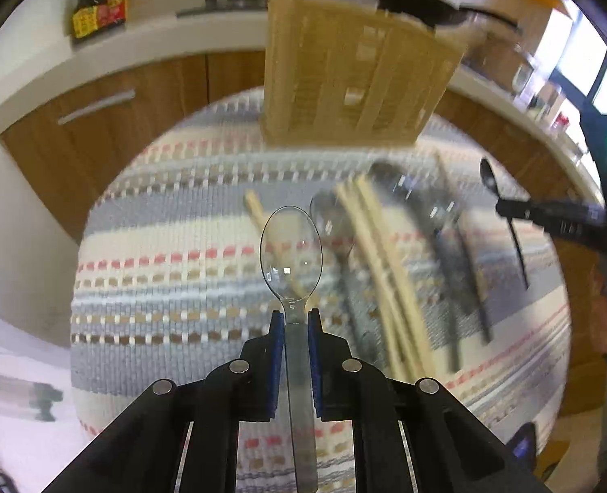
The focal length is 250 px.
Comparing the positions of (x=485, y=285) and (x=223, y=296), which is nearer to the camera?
(x=223, y=296)

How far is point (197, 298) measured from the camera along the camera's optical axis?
0.145m

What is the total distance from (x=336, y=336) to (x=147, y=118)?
383 mm

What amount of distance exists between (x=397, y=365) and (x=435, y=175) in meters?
0.210

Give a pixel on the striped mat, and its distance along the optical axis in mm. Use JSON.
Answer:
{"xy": [167, 232], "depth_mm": 164}

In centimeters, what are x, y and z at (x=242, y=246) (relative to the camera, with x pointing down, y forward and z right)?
(0.0, 16.7, -4.2)

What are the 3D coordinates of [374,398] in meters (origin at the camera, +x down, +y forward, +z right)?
(0.044, 0.061, 0.021)

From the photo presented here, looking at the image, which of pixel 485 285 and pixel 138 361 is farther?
pixel 485 285

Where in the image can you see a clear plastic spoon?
[291,256]

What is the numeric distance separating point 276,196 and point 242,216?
33mm

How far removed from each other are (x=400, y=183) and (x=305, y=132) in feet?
0.339

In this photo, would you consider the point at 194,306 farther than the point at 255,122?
No

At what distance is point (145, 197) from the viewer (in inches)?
6.91

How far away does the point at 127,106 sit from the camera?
0.813 ft

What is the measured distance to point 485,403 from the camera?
0.432 ft

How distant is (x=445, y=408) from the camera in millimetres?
54

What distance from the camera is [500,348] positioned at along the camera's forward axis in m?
0.157

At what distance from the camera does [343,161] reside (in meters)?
0.229

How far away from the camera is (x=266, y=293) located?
0.506 feet
